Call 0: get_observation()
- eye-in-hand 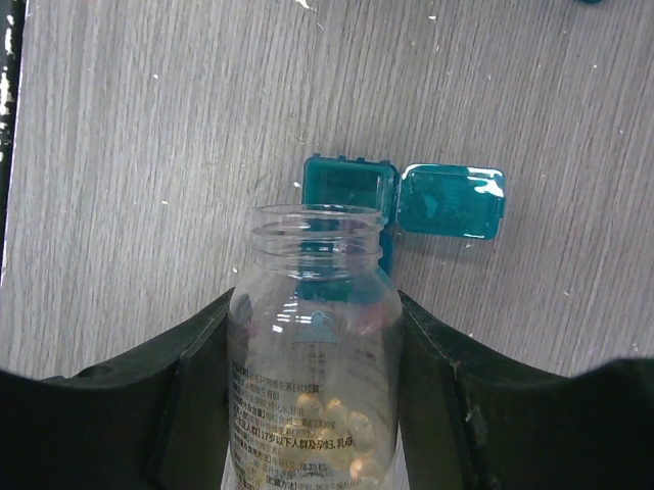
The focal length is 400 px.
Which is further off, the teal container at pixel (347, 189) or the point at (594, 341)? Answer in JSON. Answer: {"result": "point at (594, 341)"}
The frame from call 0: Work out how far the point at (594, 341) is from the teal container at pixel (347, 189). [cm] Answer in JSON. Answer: {"result_cm": 15.1}
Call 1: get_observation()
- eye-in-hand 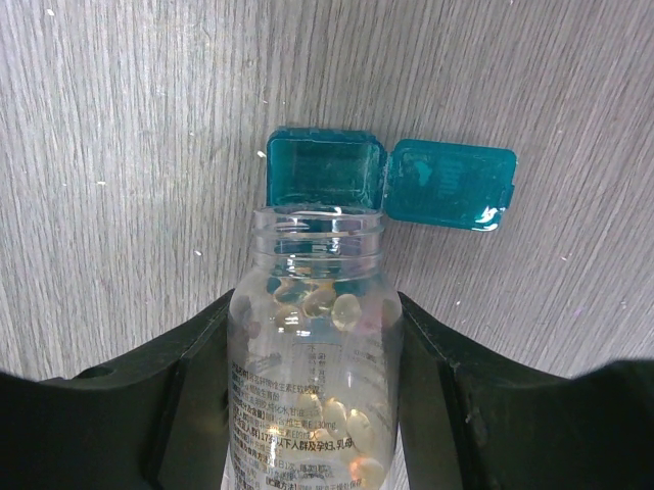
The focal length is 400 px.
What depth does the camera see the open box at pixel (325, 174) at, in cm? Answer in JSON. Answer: {"result_cm": 13.3}
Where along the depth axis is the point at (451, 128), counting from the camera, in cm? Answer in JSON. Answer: {"result_cm": 15.1}
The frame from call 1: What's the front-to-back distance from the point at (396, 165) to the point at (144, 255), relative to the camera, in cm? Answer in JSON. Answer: {"result_cm": 3.3}
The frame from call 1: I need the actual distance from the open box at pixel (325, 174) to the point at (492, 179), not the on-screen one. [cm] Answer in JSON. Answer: {"result_cm": 5.4}
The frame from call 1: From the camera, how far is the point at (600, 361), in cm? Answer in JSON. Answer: {"result_cm": 21.4}
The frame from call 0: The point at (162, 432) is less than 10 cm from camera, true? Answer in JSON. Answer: {"result": true}
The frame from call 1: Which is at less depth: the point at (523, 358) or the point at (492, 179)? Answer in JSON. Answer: {"result": "point at (492, 179)"}
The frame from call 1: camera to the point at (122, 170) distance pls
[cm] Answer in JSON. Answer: {"result_cm": 14.9}
